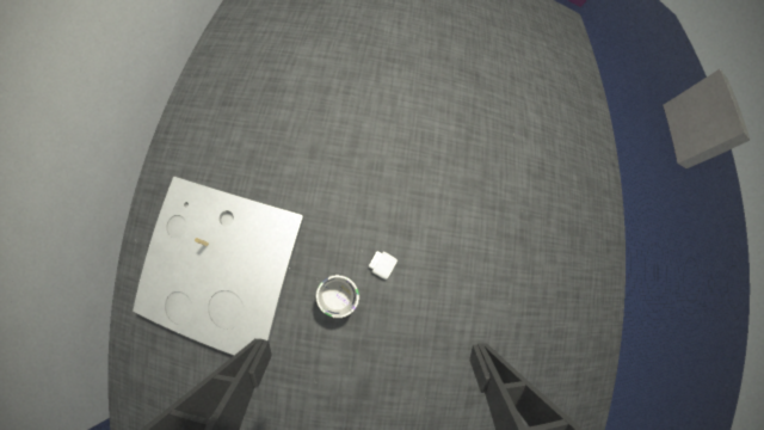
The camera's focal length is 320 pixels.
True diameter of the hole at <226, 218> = 0.8 inches
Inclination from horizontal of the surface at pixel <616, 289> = 0 deg
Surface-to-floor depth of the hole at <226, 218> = 0.4 inches
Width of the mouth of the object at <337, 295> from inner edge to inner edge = 1.7 inches
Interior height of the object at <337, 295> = 1.6 inches
